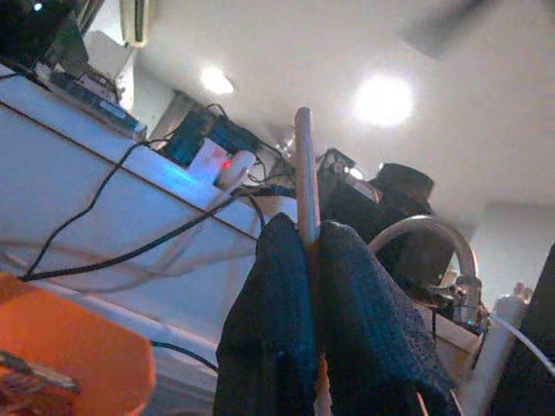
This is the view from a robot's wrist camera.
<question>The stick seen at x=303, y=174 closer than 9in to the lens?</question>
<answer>yes</answer>
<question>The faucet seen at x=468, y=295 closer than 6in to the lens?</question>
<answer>no</answer>
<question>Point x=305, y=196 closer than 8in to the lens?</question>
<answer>yes</answer>
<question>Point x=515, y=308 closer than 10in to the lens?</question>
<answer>no</answer>
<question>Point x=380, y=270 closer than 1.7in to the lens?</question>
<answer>no</answer>
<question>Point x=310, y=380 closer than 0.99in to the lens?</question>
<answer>no</answer>
